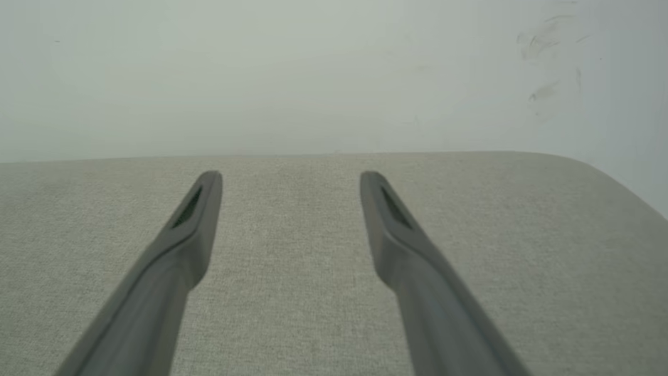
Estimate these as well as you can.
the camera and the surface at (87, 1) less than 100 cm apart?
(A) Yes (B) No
(A) Yes
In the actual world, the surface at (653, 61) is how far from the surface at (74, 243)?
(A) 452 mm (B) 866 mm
(B) 866 mm
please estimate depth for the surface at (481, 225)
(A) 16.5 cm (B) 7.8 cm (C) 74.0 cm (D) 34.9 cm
(D) 34.9 cm
